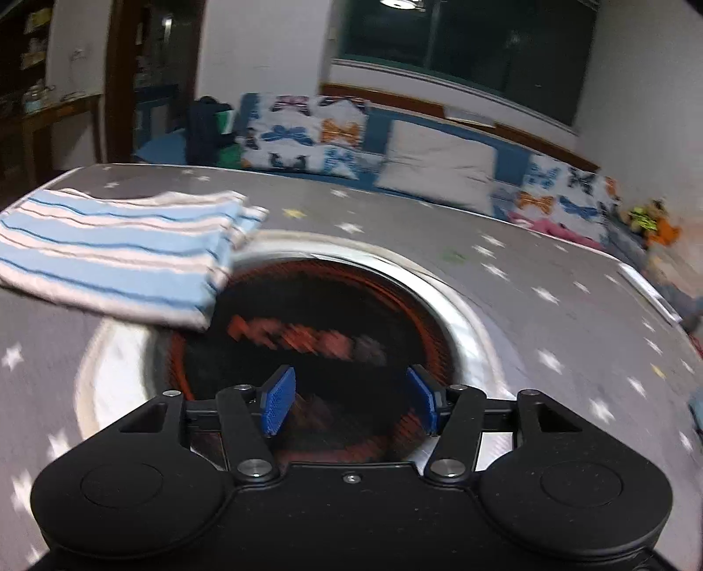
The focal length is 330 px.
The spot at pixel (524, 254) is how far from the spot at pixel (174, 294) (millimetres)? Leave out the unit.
426

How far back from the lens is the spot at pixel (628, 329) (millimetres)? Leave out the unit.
311

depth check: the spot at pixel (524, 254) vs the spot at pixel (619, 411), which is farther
spot at pixel (524, 254)

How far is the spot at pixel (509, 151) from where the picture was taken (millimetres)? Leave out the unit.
1552

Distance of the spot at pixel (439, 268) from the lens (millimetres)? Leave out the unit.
336

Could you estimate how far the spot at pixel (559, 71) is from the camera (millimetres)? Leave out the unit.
1802

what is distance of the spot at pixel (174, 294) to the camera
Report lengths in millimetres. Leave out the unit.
218

